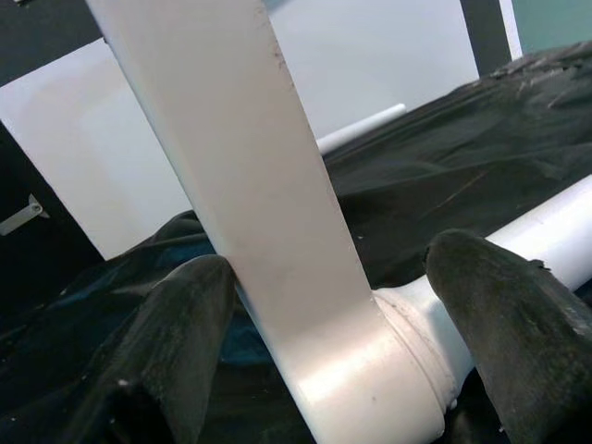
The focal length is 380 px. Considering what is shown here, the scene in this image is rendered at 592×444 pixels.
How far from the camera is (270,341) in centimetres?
10.8

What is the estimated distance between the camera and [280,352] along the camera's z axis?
108 mm

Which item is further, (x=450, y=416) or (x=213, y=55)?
(x=450, y=416)

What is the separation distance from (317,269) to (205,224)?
0.107 feet

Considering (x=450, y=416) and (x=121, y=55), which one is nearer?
(x=121, y=55)

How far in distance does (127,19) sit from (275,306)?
0.077 meters

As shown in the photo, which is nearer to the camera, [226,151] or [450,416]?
[226,151]

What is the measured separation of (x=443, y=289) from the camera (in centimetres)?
9.6

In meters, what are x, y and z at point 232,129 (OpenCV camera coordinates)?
(-0.016, -0.022, 0.090)

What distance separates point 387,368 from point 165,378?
0.212 ft

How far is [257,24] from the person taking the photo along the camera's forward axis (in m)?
0.088

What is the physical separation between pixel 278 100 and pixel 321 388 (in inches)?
3.02

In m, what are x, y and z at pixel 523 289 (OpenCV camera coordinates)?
(0.040, 0.012, 0.067)

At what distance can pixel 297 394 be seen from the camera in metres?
0.105

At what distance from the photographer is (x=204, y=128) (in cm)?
8.8

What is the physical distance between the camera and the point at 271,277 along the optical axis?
0.101 metres

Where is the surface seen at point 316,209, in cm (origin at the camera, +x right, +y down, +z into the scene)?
(0.5, -0.3, 10.0)

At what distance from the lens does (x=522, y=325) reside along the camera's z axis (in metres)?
0.067

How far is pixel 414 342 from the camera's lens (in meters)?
0.105

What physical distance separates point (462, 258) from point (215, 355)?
0.062 metres
